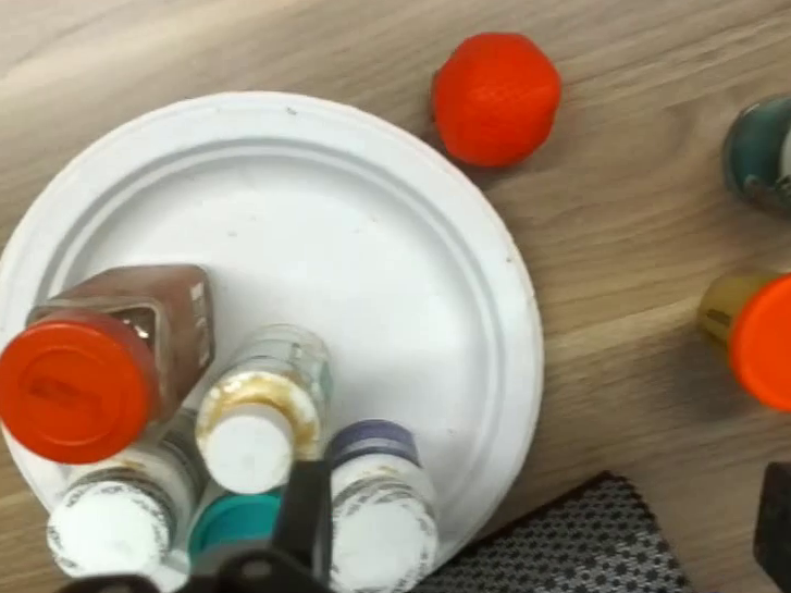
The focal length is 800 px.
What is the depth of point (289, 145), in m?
0.293
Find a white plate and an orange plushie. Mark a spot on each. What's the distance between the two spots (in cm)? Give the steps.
White plate: at (394, 264), depth ≈ 32.3 cm
Orange plushie: at (497, 100), depth ≈ 26.6 cm
Gap across the image ≈ 5.8 cm
Depth gap = 32.3 - 26.6 = 5.7 cm
Straight-line distance = √(gap across the image² + depth gap²) = √(5.8² + 5.7²) = 8.1 cm
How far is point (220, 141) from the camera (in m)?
0.290
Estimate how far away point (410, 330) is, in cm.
33.1
